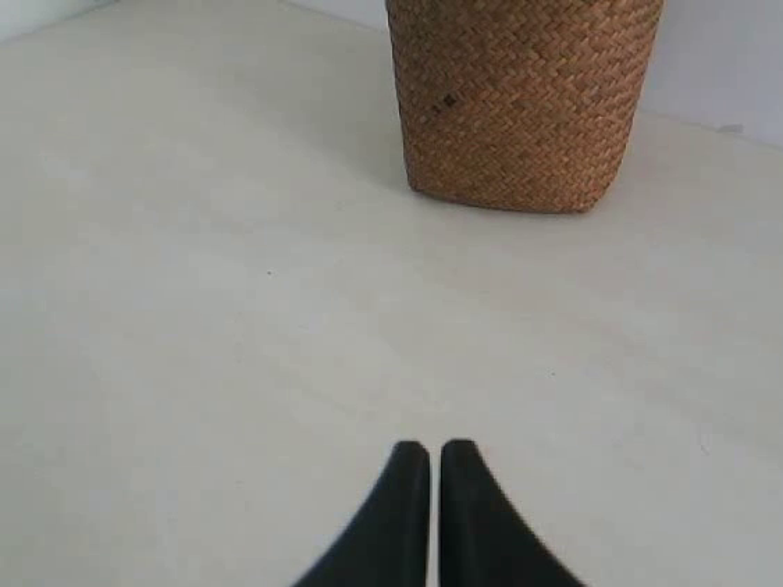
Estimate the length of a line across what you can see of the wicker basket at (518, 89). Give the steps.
Real size ≈ 18.5 cm
Edges: (399, 105), (634, 105)
Size in pixels = 634 - 399 = 235 px
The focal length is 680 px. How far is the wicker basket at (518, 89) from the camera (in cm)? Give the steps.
Depth = focal length * real size / size in pixels = 680 * 18.5 / 235 = 53.5 cm
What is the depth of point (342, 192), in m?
0.620
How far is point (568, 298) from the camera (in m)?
0.507
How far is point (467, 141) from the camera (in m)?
0.536
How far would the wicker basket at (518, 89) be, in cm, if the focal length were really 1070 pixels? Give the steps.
Depth = focal length * real size / size in pixels = 1070 * 18.5 / 235 = 84.2 cm
